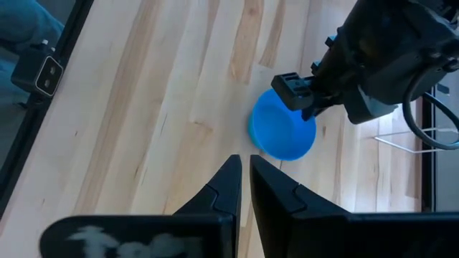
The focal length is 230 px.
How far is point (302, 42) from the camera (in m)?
0.475
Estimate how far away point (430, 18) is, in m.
0.191
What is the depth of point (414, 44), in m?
0.191
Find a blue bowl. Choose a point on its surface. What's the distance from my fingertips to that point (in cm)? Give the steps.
Where the fingertips would meet: at (251, 167), depth ≈ 10.9 cm
Blue bowl: at (282, 133), depth ≈ 42.1 cm
Forward = object depth - fingertip depth = 42.1 - 10.9 = 31.2 cm
Right of the fingertips ≈ 8.7 cm
Down from the fingertips ≈ -0.8 cm
Straight-line distance = √(forward² + right² + down²) = √(31.2² + 8.7² + (-0.8)²) = 32.4 cm
